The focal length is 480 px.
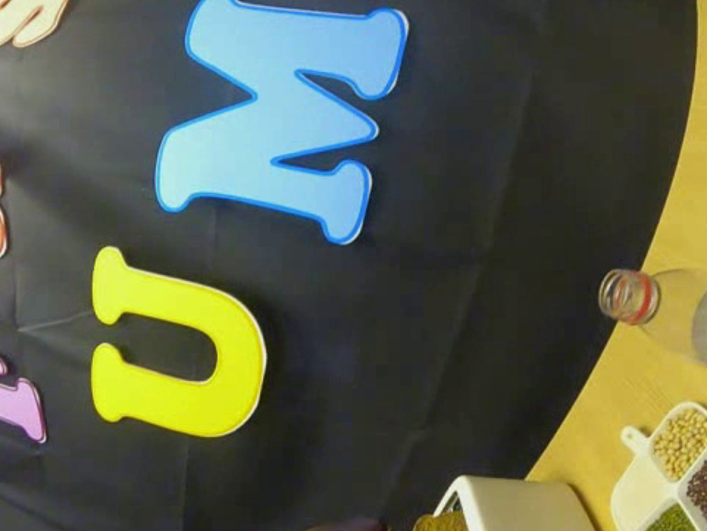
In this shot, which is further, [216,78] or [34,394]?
[34,394]

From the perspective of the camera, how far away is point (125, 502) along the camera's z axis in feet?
2.33

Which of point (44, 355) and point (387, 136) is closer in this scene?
point (387, 136)

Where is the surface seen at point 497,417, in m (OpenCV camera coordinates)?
(0.218, 0.245, 0.641)

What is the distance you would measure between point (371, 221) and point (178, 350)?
355mm

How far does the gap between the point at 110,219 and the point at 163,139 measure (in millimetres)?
157

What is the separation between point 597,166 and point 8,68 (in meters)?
0.90

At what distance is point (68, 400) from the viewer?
69.4 centimetres

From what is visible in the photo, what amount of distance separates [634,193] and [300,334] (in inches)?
19.85

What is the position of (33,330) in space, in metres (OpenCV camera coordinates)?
(-0.553, 0.107, 0.674)

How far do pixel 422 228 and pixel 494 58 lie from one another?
0.874 feet

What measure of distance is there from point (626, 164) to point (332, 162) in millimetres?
379

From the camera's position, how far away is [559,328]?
23.51 inches

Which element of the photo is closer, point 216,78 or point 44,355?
point 216,78

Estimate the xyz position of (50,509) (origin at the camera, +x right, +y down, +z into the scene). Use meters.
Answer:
(-0.632, 0.557, 0.706)

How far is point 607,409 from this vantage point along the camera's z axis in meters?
0.50

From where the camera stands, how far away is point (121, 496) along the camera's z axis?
710 mm

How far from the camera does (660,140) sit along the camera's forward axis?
0.51 m

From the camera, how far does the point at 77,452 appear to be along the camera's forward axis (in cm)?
70.8

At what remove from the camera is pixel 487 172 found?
0.55m

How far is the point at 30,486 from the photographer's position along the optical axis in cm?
71.0
